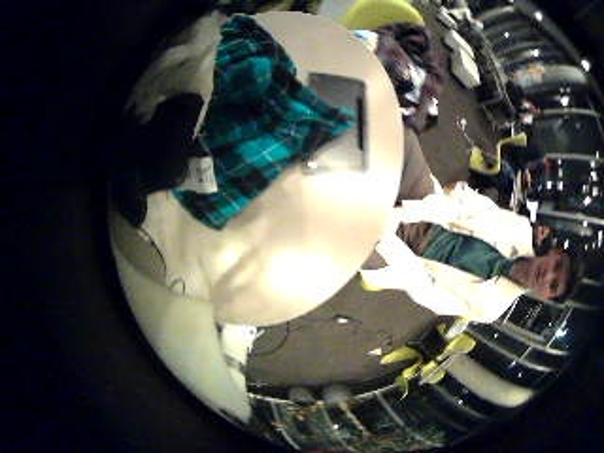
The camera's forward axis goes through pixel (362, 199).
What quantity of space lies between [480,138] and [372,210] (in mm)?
2678

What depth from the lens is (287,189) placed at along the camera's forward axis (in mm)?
241

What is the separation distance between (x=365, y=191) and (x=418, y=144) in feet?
1.278

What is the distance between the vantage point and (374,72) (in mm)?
288

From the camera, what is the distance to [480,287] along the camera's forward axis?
0.352 meters

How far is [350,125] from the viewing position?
27.4 cm

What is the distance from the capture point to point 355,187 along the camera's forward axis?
0.293 meters

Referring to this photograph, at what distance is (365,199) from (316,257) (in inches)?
6.33

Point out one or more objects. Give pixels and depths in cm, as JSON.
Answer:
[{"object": "round pale table", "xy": [284, 246], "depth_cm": 24.5}]

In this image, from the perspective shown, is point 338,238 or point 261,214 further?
point 338,238

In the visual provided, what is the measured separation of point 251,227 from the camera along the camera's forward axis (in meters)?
0.218

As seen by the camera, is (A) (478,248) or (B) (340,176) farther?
(A) (478,248)

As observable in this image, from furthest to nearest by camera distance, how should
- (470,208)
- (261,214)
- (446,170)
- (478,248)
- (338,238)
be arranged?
(446,170)
(470,208)
(478,248)
(338,238)
(261,214)

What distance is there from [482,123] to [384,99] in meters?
2.871

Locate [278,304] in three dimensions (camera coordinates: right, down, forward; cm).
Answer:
(-19.0, 23.8, 24.1)

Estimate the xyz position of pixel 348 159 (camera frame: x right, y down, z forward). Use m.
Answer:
(-0.029, -0.081, 0.280)

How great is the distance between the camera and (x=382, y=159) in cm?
31.2

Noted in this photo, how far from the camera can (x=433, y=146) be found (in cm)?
137.4
